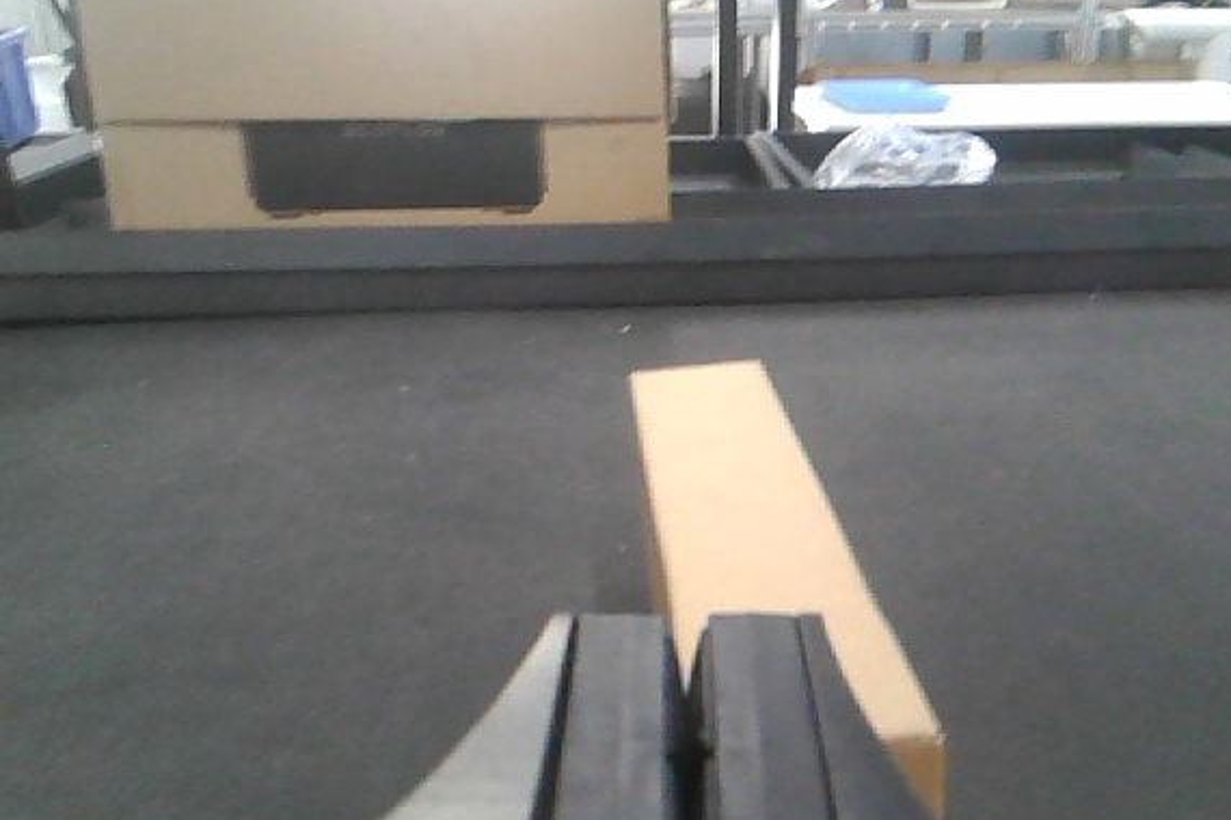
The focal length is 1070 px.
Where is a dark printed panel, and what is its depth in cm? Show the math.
Position in the image: (396, 167)
Edge pixels: (249, 167), (543, 167)
Span in pixels = 543 − 249 = 294 px
Physical span ≈ 24.2 cm
Distance = focal length × physical span ÷ span in pixels = 1070 × 24.2 ÷ 294 = 88.1 cm
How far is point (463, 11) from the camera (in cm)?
87.0
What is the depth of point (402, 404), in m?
0.749
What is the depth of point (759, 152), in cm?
182.0
